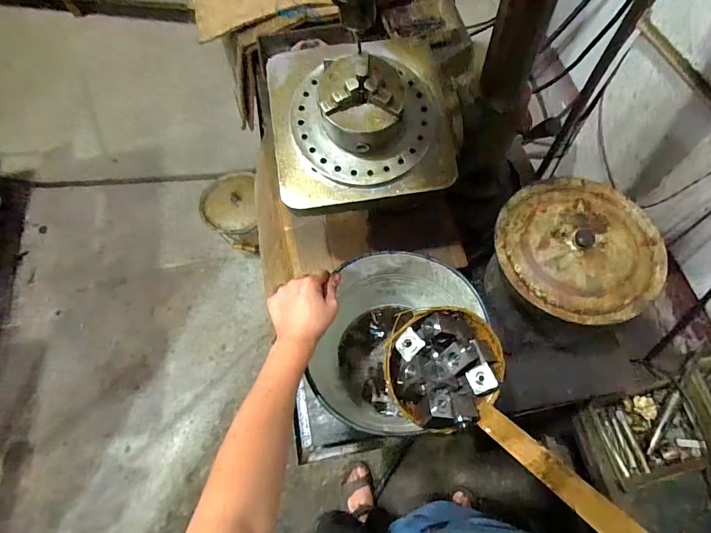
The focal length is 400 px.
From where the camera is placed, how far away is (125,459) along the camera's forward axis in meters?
1.346

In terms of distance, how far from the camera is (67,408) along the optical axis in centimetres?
139.6

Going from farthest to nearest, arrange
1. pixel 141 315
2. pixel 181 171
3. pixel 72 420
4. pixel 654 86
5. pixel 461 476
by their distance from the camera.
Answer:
pixel 181 171, pixel 141 315, pixel 72 420, pixel 461 476, pixel 654 86

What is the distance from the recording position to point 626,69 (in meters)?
0.964

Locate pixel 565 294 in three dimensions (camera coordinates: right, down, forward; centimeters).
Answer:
(31.4, 4.2, 57.3)

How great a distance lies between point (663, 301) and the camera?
4.207ft

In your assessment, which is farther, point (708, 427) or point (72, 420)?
point (72, 420)

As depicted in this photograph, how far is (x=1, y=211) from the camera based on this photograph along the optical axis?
1.722 m

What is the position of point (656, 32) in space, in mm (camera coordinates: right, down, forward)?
(677, -527, 850)

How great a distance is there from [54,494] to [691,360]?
183.3cm

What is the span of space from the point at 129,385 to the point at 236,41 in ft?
3.825

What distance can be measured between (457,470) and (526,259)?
3.000ft

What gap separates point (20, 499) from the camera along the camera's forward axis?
1.323 metres

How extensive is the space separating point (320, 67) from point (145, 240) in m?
1.375

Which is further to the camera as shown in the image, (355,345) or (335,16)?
(335,16)

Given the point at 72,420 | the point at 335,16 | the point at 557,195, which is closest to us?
the point at 557,195

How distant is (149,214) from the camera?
175.1cm

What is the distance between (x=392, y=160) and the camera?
1.917ft

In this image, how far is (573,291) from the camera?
0.573m

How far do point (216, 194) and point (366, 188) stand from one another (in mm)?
1009

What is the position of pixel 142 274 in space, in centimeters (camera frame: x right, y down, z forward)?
(-82.6, 2.9, 163.0)

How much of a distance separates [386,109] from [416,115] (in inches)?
3.33

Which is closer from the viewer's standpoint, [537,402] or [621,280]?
[621,280]
